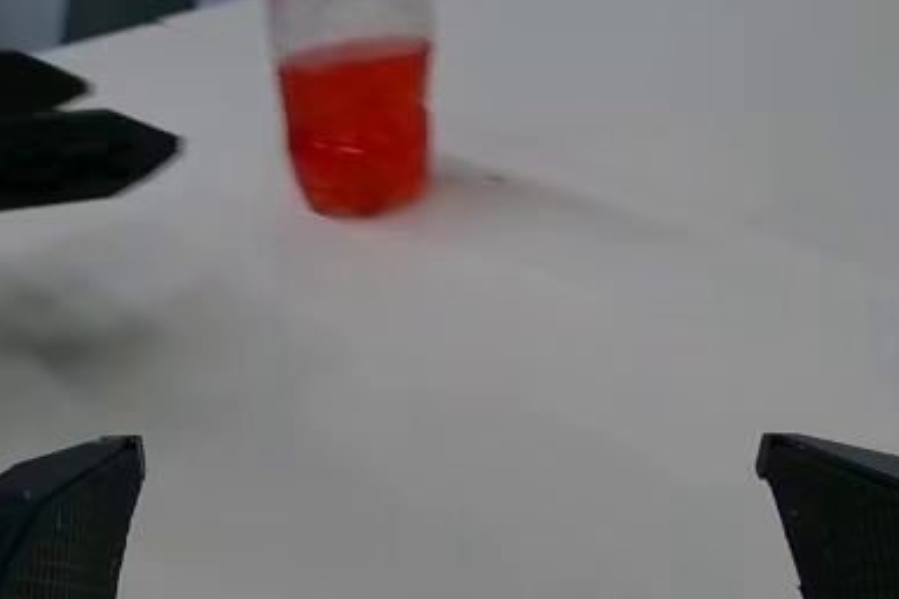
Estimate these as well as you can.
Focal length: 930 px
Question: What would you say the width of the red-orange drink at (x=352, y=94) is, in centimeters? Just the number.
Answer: 6.0

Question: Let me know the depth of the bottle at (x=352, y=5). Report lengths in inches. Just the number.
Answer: 14.2

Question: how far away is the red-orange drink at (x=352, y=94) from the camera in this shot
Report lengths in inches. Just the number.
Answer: 14.9

